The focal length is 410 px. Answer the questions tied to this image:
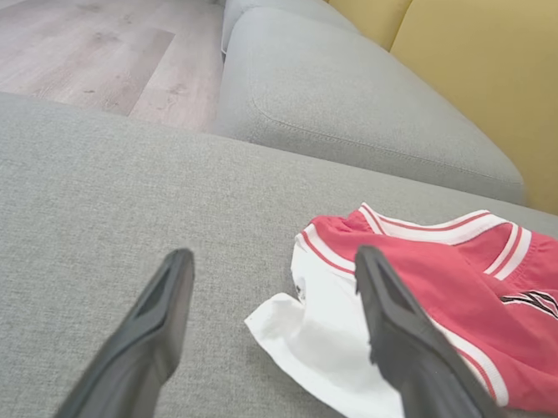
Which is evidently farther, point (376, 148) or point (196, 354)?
point (376, 148)

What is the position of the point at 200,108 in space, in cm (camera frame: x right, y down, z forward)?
(-27.9, -35.8, 147.1)

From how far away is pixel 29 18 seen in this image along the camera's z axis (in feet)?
5.818

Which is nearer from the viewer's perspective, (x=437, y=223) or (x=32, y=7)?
(x=437, y=223)

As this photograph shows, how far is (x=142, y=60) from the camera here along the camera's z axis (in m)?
1.727

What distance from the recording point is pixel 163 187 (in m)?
0.314

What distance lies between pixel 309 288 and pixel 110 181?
0.175 m

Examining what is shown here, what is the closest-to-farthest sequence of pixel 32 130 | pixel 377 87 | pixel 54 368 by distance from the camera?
pixel 54 368, pixel 32 130, pixel 377 87

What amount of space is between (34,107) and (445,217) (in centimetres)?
41.5

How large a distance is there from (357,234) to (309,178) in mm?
133

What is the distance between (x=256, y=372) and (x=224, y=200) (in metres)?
0.152

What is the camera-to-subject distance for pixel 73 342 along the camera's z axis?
0.190m

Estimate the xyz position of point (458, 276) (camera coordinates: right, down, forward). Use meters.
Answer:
(0.109, 0.041, 0.248)

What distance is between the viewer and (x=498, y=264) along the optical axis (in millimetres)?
326

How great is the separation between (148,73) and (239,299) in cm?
158.7

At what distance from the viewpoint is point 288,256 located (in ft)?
0.925

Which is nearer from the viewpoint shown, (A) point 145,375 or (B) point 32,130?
(A) point 145,375

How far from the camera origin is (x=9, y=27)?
64.12 inches

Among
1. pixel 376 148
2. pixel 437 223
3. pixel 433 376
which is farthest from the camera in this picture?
pixel 376 148

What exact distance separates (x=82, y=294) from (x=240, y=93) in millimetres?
616

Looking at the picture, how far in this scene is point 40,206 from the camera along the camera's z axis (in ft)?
0.853

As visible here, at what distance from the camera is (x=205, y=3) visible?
10.772 ft

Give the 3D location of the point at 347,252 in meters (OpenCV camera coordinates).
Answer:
(0.047, 0.030, 0.276)
